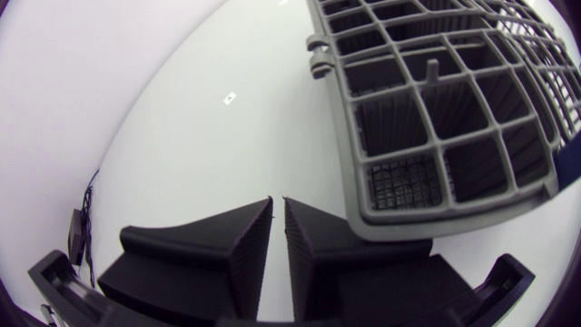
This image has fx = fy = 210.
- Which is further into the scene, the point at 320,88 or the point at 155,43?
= point at 155,43
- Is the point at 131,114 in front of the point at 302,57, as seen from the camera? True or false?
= false
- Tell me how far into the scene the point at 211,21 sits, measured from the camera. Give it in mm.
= 449
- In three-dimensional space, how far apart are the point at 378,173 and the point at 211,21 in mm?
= 536
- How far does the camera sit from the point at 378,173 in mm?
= 152
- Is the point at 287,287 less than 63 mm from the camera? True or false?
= false
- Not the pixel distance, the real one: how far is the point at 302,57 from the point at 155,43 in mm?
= 461
